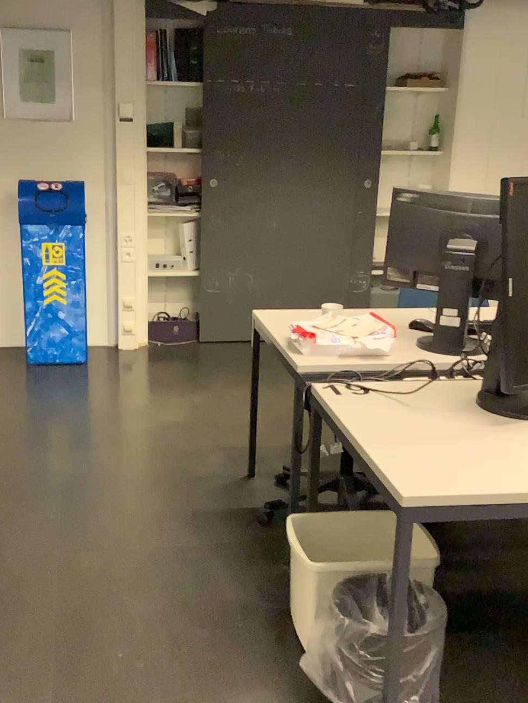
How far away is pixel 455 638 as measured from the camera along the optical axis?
8.73ft

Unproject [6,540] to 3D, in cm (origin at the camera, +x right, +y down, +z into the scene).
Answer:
(-94, 69, 312)

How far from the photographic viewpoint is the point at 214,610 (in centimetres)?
275

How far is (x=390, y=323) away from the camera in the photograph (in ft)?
10.5

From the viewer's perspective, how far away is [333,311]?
3376 mm

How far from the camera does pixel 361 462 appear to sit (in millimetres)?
2135

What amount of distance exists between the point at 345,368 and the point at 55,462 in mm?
1646

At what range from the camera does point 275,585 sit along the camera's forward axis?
293 centimetres

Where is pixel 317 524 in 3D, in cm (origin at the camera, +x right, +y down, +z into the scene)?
(17, 54, 273)

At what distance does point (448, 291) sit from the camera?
3161 millimetres

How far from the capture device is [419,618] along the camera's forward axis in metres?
2.25

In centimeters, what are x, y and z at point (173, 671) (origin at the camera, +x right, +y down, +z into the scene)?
(-25, 90, 243)

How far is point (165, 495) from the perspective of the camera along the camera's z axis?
11.7 ft
